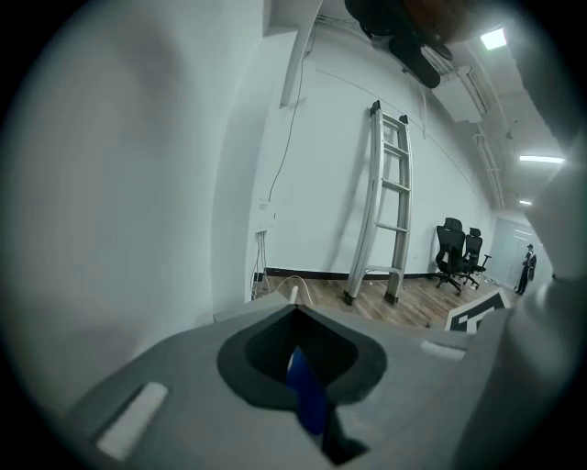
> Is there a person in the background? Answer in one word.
Yes
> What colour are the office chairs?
The office chairs are black.
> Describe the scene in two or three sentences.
A wide-angle view shows an indoor room with pale walls and a wood-look floor, with a ladder leaning against the wall. Office chairs and a person stand further back on the right. In the foreground is a grey surface with a dark-edged opening and a blue object in it.
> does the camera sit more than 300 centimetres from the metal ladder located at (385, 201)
no
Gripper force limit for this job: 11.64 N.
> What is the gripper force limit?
The gripper force limit is 11.64 N.
